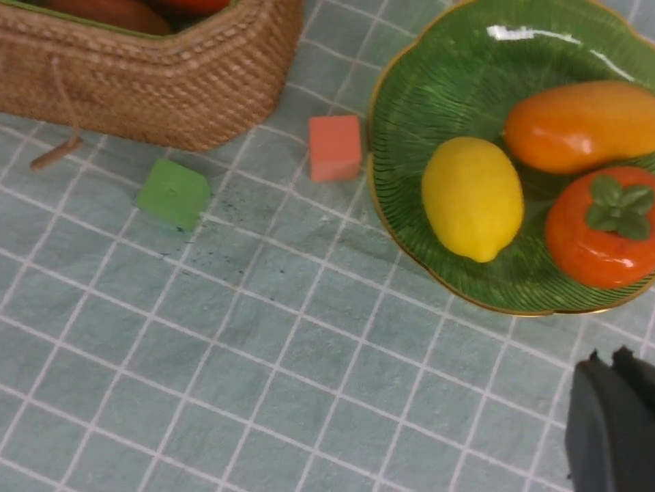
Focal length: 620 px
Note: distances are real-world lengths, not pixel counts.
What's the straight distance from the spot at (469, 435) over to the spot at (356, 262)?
About 14.3 cm

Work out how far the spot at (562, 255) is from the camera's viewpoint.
About 40.6 cm

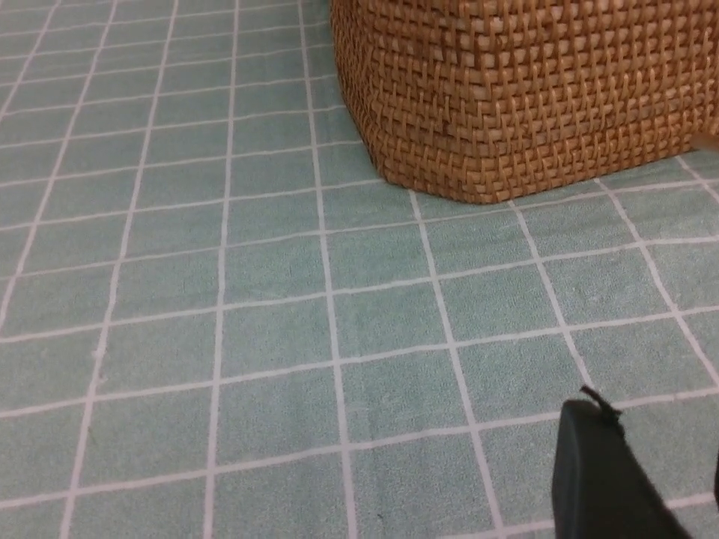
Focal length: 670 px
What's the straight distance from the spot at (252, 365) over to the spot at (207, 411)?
About 2.6 cm

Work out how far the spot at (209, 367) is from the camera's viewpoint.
About 28.4 cm

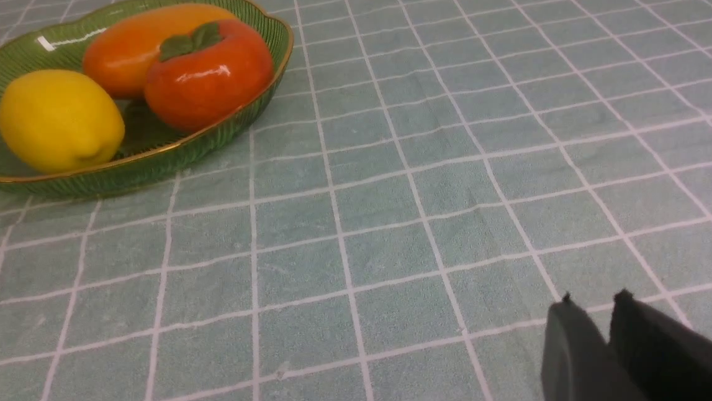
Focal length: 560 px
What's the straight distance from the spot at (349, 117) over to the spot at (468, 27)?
About 13.8 cm

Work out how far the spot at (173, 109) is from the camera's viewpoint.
About 35.9 cm

